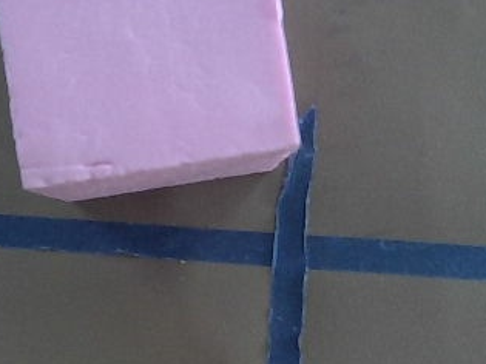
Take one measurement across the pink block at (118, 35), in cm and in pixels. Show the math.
Real size ≈ 5.8 cm
Endpoints: (3, 52), (281, 11)
Apparent size = sqrt((281 - 3)^2 + (52 - 11)^2) = 281 px
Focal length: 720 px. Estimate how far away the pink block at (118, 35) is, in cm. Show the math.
Depth = focal length * real size / apparent size = 720 * 5.8 / 281 = 14.9 cm
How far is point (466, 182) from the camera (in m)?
0.201
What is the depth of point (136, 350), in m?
0.205
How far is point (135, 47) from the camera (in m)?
0.149
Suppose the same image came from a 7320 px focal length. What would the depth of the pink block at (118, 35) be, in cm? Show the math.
Depth = focal length * real size / apparent size = 7320 * 5.8 / 281 = 151.1 cm
